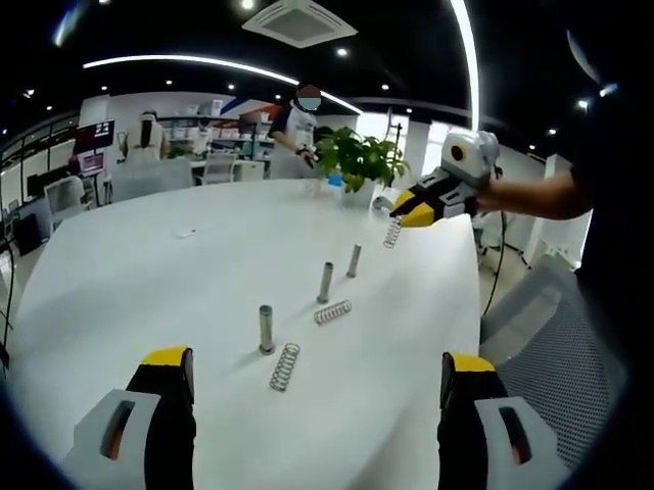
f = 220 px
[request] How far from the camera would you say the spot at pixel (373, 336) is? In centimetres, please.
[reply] 24.3
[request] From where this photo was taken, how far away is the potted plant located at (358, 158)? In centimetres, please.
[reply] 79.8
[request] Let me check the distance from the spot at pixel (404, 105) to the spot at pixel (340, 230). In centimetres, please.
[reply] 531.7
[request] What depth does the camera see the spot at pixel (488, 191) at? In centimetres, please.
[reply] 24.7
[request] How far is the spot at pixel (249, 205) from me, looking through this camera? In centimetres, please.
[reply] 68.0
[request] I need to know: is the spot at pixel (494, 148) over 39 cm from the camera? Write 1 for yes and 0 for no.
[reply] 0
